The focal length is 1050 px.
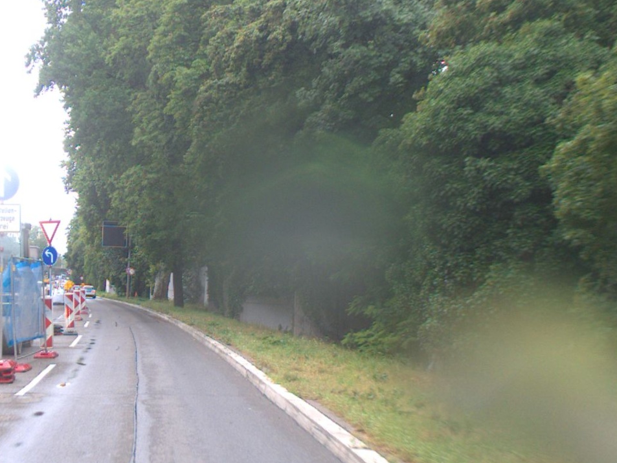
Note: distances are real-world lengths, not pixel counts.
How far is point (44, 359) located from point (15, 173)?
5446mm

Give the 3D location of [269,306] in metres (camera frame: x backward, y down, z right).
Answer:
(-43.65, 2.99, -1.64)

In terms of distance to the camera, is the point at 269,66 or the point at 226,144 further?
the point at 226,144

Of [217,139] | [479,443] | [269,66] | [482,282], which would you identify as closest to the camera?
[479,443]

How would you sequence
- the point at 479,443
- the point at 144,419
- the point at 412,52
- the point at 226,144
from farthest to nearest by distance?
the point at 226,144 > the point at 412,52 > the point at 144,419 > the point at 479,443

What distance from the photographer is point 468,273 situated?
16.5 metres

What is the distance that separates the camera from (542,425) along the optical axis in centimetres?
997

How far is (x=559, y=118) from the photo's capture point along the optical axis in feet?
48.0

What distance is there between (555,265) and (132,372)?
23.7 ft

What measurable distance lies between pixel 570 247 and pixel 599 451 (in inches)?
287

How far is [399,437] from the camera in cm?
934

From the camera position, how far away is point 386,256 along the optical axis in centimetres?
2244

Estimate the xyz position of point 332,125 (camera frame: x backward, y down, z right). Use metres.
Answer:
(-25.95, -2.46, 0.56)

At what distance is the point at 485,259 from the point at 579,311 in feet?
5.37

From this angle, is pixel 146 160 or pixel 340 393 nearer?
pixel 340 393

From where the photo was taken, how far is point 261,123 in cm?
3243

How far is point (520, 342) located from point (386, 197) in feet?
17.9

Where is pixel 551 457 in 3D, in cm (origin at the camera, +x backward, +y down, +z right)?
(-840, 169, 190)

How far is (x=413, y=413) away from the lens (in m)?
11.5

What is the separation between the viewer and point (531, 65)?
629 inches

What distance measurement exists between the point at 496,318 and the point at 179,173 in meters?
44.9

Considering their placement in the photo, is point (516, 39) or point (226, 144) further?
point (226, 144)

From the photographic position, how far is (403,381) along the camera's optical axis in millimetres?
15587
